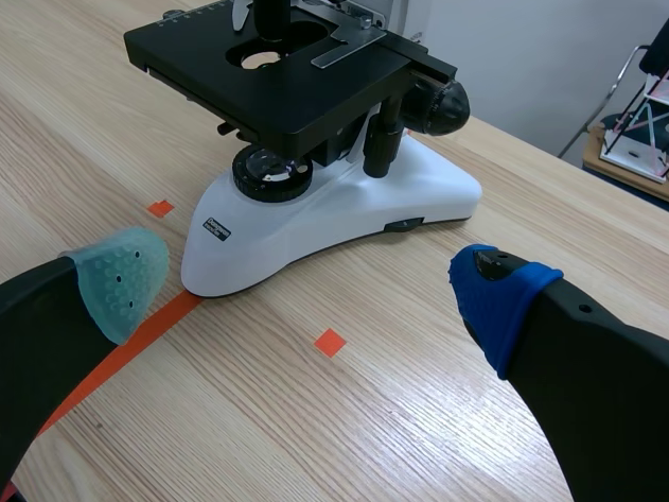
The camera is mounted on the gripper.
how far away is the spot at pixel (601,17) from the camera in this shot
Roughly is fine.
43 in or so.
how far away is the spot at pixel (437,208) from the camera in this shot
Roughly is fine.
16 in or so.
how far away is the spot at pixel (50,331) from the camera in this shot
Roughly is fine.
3 in or so.
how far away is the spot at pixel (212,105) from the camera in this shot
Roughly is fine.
9 in or so.
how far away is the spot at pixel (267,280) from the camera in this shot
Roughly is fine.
14 in or so.
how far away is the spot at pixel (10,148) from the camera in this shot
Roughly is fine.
17 in or so.
